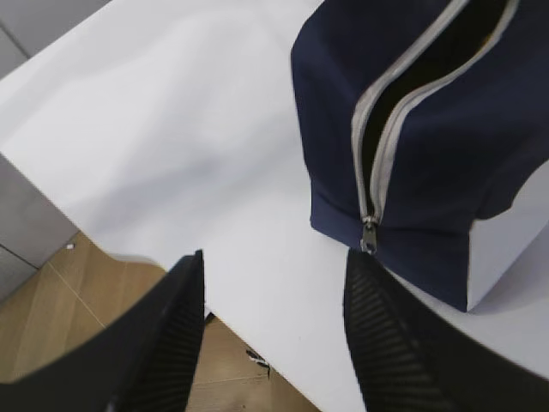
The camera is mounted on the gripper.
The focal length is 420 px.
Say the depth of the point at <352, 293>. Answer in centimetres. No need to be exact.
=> 11 cm
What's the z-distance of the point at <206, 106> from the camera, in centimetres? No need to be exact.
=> 49 cm
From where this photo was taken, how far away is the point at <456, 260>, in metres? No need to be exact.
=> 0.26 m
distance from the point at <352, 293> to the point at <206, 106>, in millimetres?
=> 417 mm
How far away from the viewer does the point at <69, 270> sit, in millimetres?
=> 1420 mm
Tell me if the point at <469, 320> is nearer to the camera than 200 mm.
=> no
